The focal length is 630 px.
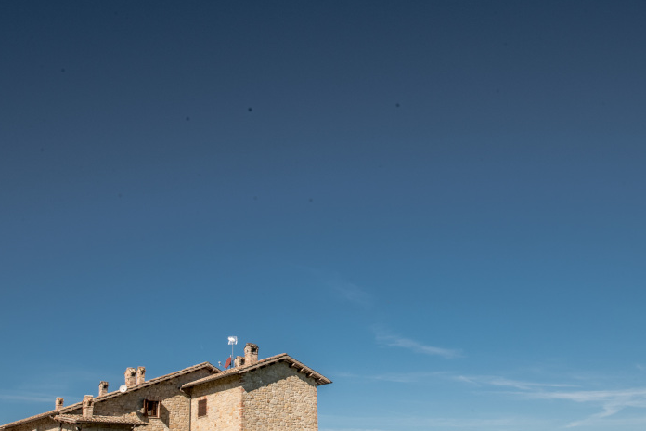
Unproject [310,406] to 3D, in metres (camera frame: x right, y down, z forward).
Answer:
(-0.71, 10.68, 33.75)

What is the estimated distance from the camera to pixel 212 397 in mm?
33515

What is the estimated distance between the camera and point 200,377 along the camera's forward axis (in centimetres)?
3659

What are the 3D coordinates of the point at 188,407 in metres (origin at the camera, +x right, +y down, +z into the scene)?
(-7.80, 11.29, 35.49)

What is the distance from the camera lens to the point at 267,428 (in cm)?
3156

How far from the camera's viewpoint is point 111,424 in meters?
30.4

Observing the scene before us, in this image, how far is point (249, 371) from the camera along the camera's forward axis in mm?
31866

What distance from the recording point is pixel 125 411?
1302 inches

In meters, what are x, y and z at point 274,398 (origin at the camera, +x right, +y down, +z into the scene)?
(-2.60, 9.80, 32.43)

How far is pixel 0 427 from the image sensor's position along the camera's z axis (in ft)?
127

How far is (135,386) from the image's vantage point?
33558 millimetres

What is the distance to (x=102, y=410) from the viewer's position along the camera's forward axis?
32.3 metres
